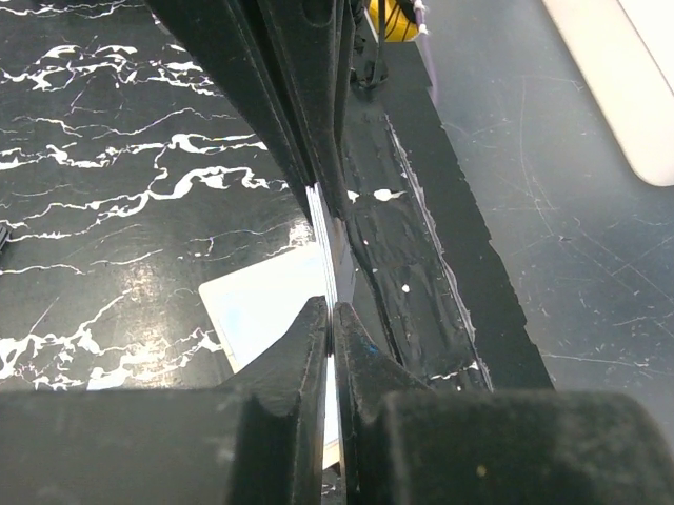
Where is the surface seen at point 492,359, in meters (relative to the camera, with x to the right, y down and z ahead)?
(0.127, 0.087, 0.369)

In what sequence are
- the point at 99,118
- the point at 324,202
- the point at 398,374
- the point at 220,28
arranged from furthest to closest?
the point at 99,118 → the point at 324,202 → the point at 220,28 → the point at 398,374

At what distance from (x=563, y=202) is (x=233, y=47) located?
0.413 m

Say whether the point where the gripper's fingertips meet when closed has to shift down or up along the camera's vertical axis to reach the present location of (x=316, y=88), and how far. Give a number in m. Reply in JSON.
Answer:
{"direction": "up", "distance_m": 0.066}

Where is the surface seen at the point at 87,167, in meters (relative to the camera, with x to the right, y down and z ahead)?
(-0.209, -0.071, 0.379)

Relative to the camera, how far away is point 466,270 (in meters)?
0.398

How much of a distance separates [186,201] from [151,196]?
30 millimetres

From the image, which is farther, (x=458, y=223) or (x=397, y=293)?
(x=458, y=223)

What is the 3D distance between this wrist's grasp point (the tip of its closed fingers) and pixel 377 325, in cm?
23.2

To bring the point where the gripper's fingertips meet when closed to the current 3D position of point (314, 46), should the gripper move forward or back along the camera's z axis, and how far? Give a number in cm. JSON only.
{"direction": "back", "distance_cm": 2.7}

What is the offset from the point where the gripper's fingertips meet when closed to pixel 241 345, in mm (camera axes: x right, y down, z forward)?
(-68, 50, 189)

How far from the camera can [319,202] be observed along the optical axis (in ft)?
0.512

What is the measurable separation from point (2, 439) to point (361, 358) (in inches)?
2.74

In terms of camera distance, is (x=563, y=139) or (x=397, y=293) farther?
(x=563, y=139)

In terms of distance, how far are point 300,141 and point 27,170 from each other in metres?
0.332

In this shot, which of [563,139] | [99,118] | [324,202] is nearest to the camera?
[324,202]

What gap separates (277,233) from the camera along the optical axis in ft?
1.261

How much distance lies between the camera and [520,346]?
0.378m

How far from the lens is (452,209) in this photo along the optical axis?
42.1 centimetres

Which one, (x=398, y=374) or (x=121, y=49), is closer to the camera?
(x=398, y=374)

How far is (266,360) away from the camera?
9.4 centimetres

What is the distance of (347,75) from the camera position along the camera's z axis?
169mm

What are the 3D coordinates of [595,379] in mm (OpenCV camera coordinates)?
(217, 107, 378)

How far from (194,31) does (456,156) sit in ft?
1.208

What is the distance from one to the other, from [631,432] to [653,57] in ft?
1.743

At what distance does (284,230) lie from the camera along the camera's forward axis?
386 millimetres

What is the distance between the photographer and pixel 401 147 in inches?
17.31
